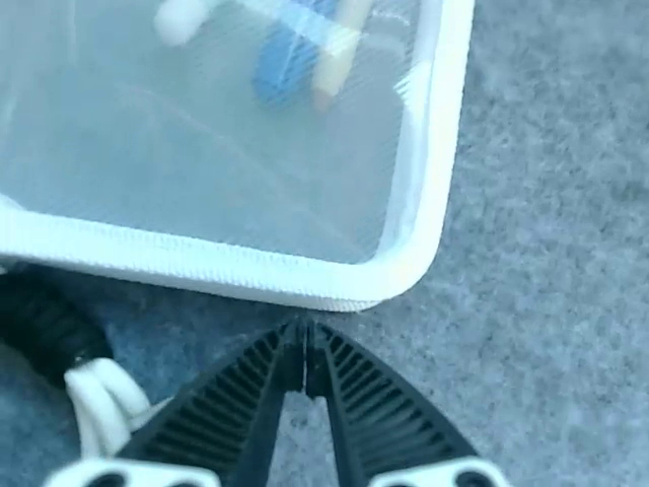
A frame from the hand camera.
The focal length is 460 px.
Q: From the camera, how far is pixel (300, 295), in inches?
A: 4.6 in.
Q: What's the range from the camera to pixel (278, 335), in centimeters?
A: 11.4 cm.
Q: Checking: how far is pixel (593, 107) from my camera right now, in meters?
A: 0.152 m.
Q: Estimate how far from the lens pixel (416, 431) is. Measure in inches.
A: 3.3 in.
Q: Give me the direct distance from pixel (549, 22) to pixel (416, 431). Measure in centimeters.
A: 14.1 cm.
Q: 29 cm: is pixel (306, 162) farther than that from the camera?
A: No.
